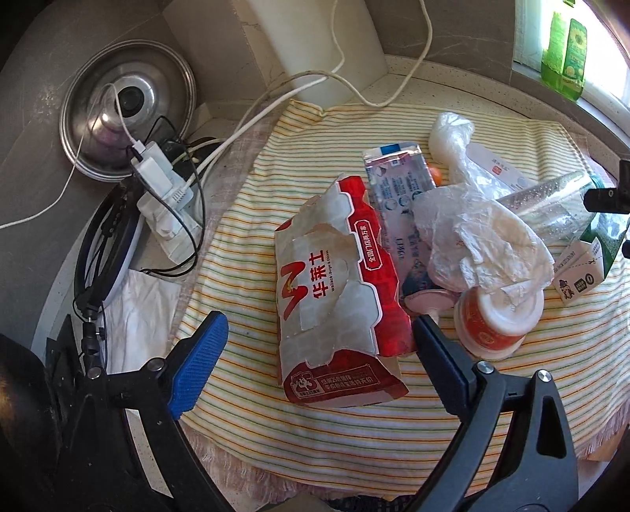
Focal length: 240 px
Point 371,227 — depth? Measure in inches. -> That's 5.8 inches.
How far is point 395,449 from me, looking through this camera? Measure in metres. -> 0.124 metres.
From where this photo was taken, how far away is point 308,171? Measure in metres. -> 0.284 metres from the camera.
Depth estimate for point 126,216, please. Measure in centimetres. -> 26.7 centimetres from the camera.
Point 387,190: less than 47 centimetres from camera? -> yes
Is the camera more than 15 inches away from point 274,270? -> no
